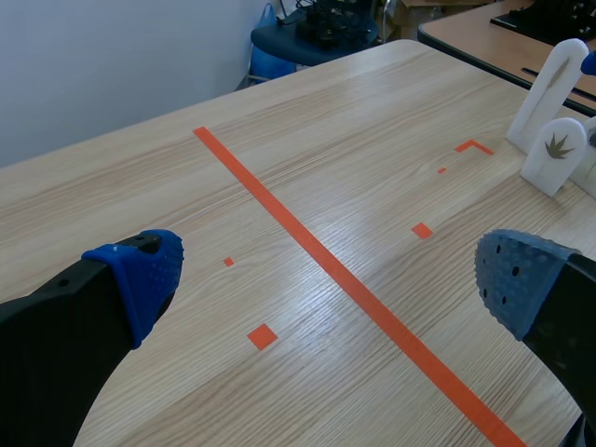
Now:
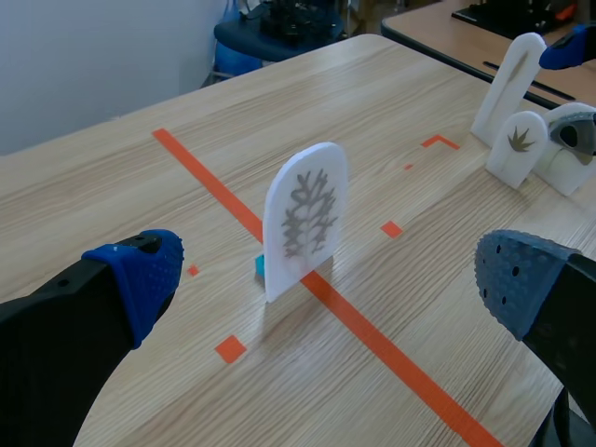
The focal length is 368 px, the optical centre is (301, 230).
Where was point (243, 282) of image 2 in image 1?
[276, 274]
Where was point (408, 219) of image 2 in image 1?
[439, 221]
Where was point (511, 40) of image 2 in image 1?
[552, 46]
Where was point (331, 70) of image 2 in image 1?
[366, 74]
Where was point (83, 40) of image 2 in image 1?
[128, 43]
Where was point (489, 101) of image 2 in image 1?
[526, 108]
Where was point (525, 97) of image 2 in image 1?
[565, 104]
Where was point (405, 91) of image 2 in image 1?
[440, 96]
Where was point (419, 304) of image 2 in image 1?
[447, 304]
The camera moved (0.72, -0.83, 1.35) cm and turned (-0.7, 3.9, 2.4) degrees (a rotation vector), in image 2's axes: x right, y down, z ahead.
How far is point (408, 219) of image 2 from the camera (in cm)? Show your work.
In image 1: (439, 221)
Lens distortion: small
Corrected for the turn = (439, 221) rotated by (0.7, -3.9, -2.4) degrees = (411, 212)
Disparity in y = 212 - 219 = -7 px, too small to triangulate
Estimated depth: about 42.4 cm
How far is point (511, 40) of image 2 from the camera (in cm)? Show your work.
In image 1: (552, 46)
Lens distortion: small
Corrected for the turn = (552, 46) rotated by (0.7, -3.9, -2.4) degrees = (511, 39)
Disparity in y = 39 - 40 = -1 px, too small to triangulate
Estimated depth: about 79.6 cm
